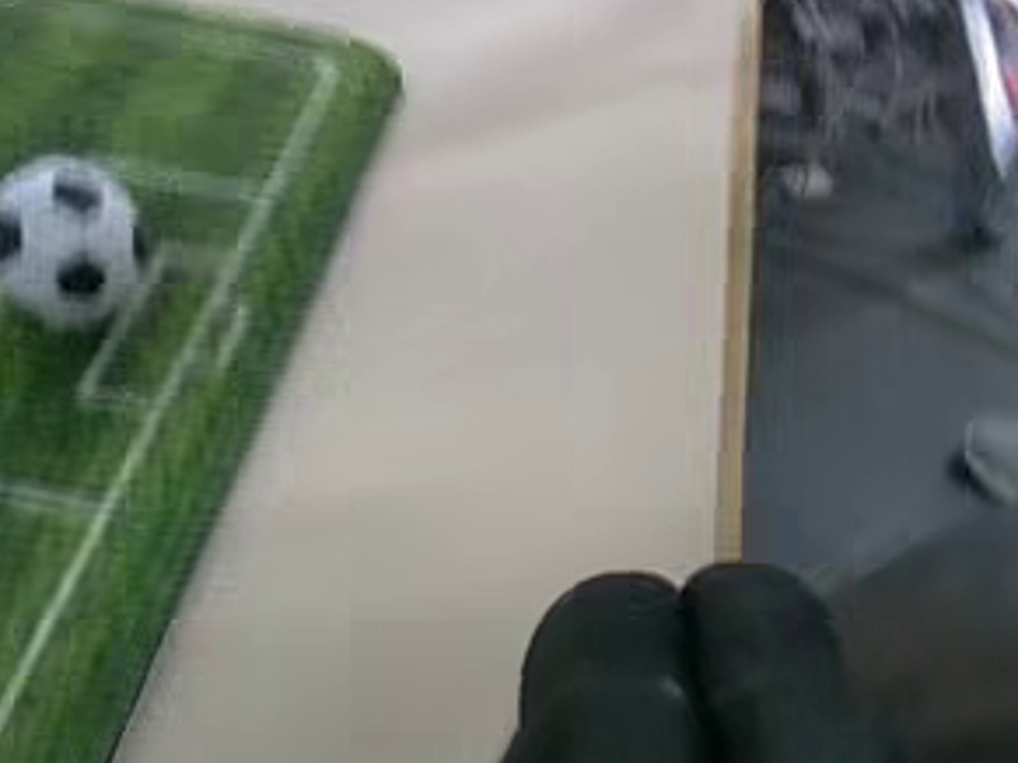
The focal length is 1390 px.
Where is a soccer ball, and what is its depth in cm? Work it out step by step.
Location: (64, 250)
Endpoints: (10, 302), (113, 182)
Span in pixels = √((113 − 10)² + (302 − 182)²) = 158 px
Real span ≈ 2.3 cm
Depth = focal length × real span / span in pixels = 1390 × 2.3 / 158 = 20.2 cm
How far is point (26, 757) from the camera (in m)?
0.147
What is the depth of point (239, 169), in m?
0.230
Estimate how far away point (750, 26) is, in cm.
29.7
